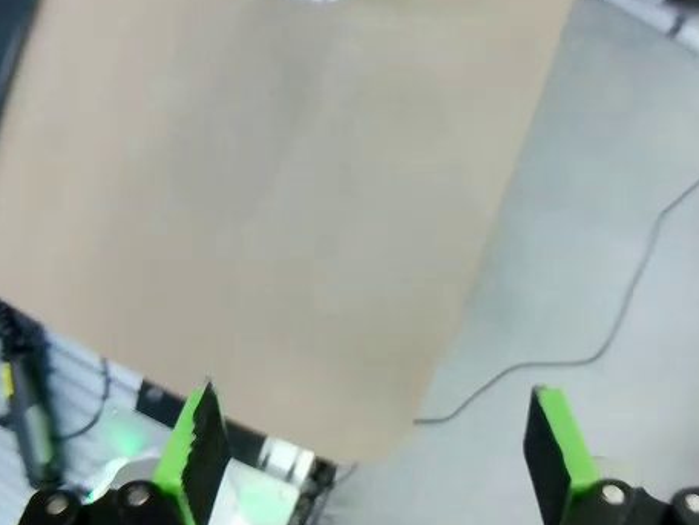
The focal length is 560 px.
depth of the spot at pixel <118, 118>
A) 0.412 m
B) 0.230 m
C) 1.326 m
D) 0.739 m
Answer: A) 0.412 m
How far is the spot at pixel <230, 402> from me, looking through this camera?
A) 0.422 m
B) 0.612 m
Answer: A) 0.422 m
Camera-to-spot at pixel <339, 458> range?
A) 0.173 m
B) 0.645 m
C) 0.269 m
D) 0.416 m
Answer: D) 0.416 m
I need to know which is nearer the camera, the spot at pixel <480, 88> or the spot at pixel <643, 306>.
A) the spot at pixel <480, 88>
B) the spot at pixel <643, 306>
Answer: A) the spot at pixel <480, 88>
